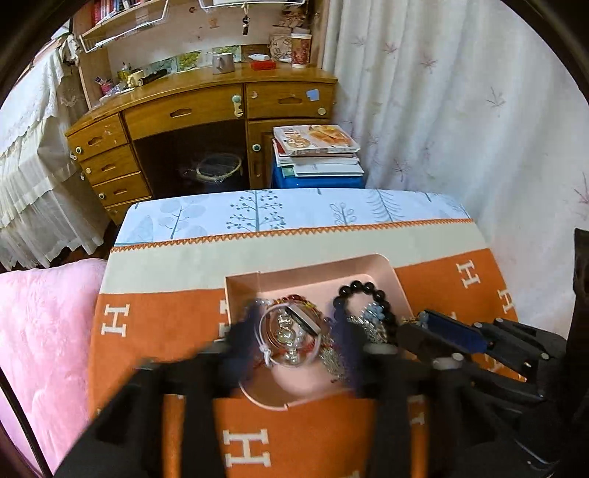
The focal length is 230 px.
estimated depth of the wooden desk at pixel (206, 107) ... 672 millimeters
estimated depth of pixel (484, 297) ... 261 millimeters
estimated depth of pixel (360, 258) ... 243 millimeters
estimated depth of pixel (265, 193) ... 356 millimeters
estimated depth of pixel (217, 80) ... 604 millimeters
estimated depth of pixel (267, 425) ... 174 millimeters
